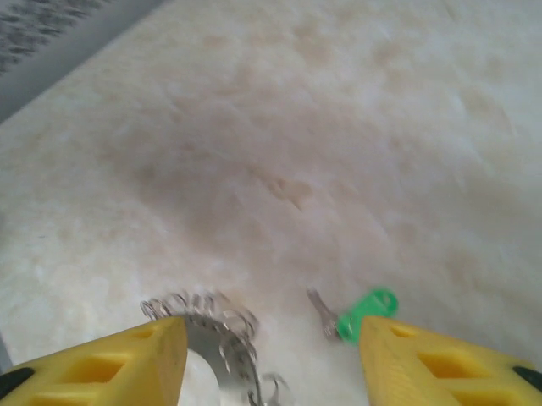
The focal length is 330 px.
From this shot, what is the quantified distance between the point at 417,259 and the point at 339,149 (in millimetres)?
132

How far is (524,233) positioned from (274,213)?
0.635ft

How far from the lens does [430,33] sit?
39.0cm

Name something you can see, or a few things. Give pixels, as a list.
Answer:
- key (364, 311)
- keyring (212, 334)

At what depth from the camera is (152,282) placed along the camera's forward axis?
0.300 meters

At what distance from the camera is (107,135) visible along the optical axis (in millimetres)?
445

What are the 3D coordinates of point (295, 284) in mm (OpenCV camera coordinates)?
(19, 62, 265)

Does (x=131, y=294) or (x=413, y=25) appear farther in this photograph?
(x=413, y=25)

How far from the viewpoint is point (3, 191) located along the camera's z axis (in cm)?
43.7

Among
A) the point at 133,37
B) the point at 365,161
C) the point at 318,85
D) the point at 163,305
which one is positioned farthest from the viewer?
the point at 133,37

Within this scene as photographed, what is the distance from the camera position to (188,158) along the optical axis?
378 millimetres

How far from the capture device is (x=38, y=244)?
1.196ft

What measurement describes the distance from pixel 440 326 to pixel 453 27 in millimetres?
347

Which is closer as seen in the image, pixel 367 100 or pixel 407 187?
pixel 407 187

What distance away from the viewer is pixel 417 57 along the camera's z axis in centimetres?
37.2

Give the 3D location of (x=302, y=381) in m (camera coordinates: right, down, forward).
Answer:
(0.021, 0.119, 0.225)

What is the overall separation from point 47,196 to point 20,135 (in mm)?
177

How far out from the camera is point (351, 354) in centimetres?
22.7
